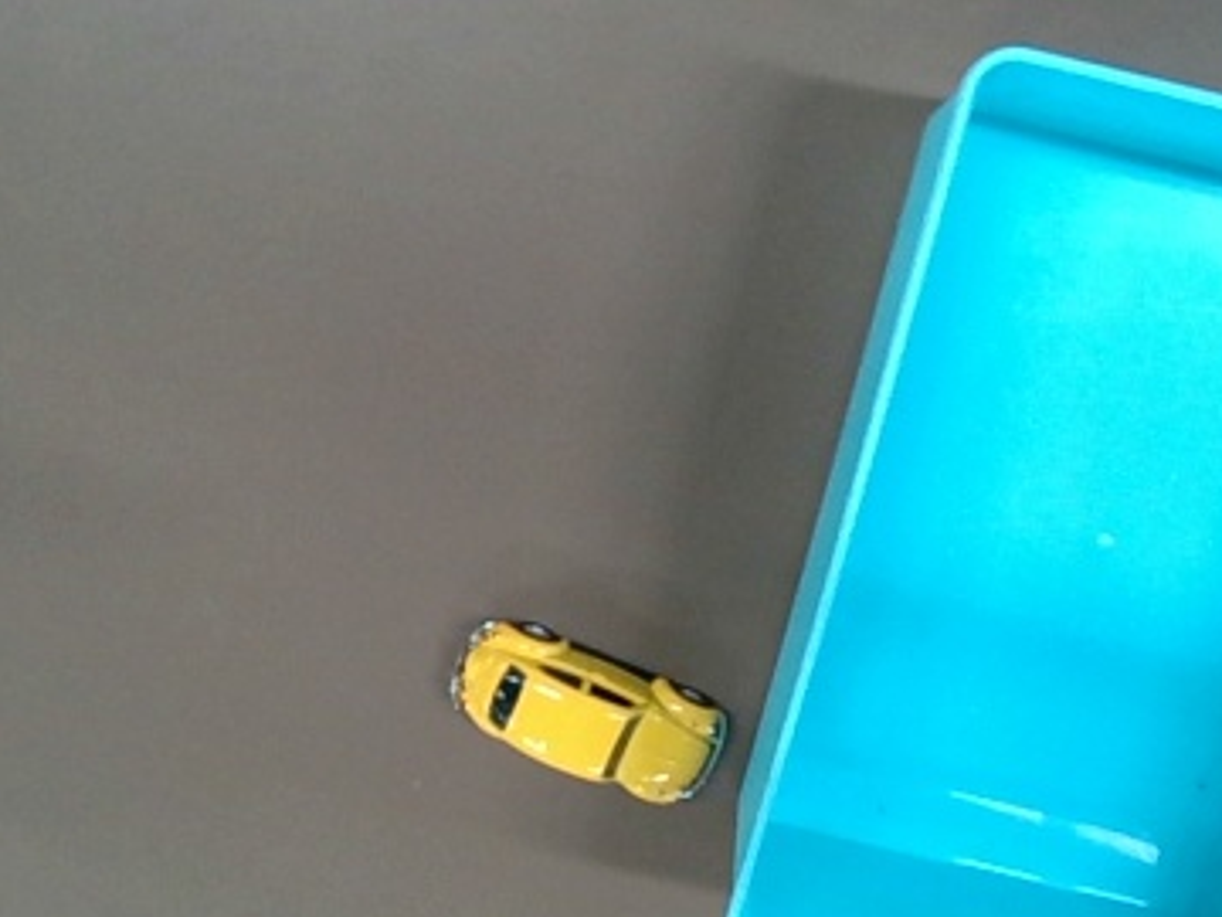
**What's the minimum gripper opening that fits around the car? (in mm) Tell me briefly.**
Approximately 48 mm.

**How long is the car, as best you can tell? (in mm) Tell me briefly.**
Maybe 112 mm.

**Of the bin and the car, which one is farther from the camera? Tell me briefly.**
The car is the farther one.

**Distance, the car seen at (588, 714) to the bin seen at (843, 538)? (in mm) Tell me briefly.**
My estimate is 145 mm.

